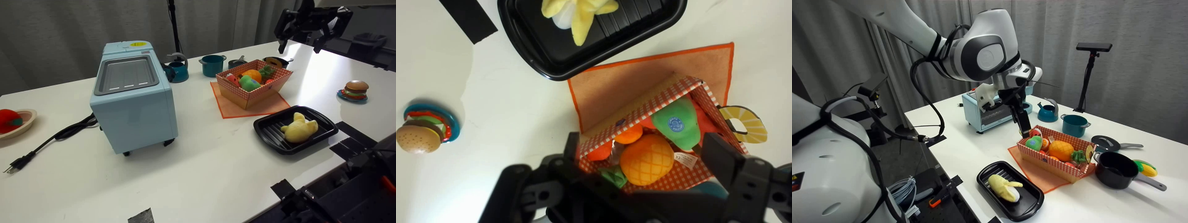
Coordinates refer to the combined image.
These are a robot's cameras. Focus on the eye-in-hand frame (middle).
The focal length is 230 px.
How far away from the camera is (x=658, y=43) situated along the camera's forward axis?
1.187 ft

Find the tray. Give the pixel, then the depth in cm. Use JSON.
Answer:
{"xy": [556, 51], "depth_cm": 36.8}

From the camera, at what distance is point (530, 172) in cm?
10.8

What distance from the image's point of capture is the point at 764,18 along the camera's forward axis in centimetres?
34.3

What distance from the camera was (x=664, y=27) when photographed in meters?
0.324

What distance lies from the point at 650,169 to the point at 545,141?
0.221 meters

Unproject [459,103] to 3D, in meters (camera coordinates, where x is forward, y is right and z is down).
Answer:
(0.425, -0.256, -0.016)

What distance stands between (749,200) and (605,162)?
38.8 cm

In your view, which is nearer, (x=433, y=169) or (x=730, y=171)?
(x=730, y=171)

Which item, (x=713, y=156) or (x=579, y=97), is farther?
(x=579, y=97)

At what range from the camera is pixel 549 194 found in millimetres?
115

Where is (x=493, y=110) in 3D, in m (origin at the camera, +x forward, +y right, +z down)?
(0.433, -0.195, -0.004)

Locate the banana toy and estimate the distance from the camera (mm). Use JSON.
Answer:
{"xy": [584, 18], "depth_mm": 300}

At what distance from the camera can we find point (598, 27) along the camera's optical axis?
13.56 inches

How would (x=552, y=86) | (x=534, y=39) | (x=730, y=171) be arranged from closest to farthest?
(x=730, y=171) → (x=534, y=39) → (x=552, y=86)

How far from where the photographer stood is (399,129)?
15.04 inches

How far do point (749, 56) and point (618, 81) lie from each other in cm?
21.8

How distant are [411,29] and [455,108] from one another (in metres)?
0.147

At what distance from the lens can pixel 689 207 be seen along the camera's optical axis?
8.7 centimetres
